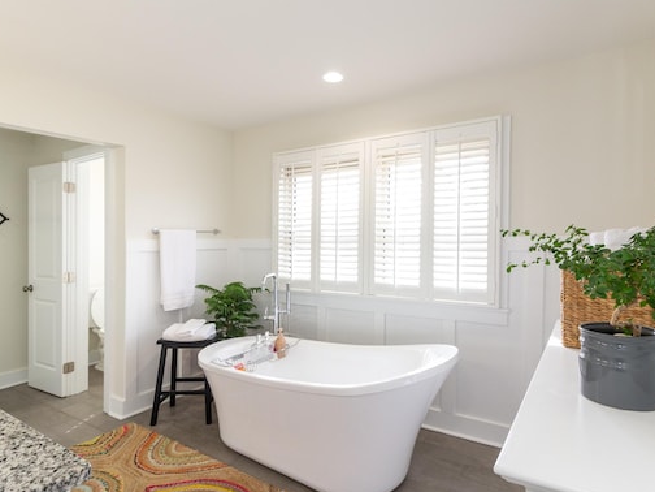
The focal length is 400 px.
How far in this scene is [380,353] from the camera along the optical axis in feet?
8.78

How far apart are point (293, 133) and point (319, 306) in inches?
60.2

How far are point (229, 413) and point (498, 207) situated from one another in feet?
7.01

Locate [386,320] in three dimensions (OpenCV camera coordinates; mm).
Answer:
(455, 567, 3006)

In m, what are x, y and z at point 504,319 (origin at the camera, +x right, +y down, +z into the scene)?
(1.15, 0.47, 2.51)

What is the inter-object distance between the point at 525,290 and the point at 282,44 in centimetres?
204

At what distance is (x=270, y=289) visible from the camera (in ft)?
12.2

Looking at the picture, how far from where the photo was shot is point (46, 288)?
3.84m

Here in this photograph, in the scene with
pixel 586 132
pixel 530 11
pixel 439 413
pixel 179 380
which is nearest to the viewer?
pixel 530 11

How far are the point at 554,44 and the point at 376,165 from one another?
1.34 metres

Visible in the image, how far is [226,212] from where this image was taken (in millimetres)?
3981

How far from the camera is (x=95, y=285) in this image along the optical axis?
440 centimetres

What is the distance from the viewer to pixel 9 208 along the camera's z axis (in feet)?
12.9

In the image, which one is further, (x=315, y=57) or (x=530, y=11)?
(x=315, y=57)

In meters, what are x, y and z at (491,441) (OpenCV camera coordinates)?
(1.09, 1.29, 2.56)

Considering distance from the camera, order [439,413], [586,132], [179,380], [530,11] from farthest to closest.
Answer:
[179,380] → [439,413] → [586,132] → [530,11]

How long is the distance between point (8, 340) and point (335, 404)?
3613 millimetres

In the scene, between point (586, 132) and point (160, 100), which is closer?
point (586, 132)

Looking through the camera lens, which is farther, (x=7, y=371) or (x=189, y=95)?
(x=7, y=371)

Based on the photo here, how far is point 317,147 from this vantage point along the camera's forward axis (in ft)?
11.0

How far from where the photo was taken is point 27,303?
13.4 ft

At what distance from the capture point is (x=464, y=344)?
268 centimetres

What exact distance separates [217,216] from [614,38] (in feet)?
10.7
